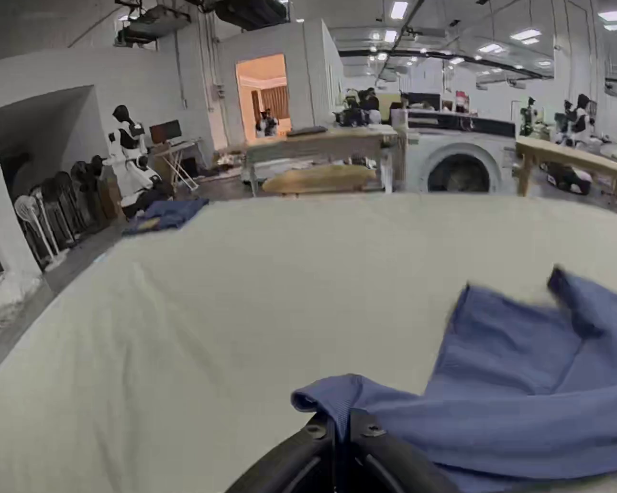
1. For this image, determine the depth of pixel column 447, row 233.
Roughly 0.57 m.
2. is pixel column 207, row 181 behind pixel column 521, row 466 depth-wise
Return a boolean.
True
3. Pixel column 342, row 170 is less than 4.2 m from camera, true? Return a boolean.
True
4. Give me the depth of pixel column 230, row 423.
Roughly 0.23 m.
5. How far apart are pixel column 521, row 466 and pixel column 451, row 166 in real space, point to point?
Roughly 1.36 m.
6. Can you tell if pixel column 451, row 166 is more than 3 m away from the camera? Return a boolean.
False
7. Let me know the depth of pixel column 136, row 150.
Roughly 2.97 m.
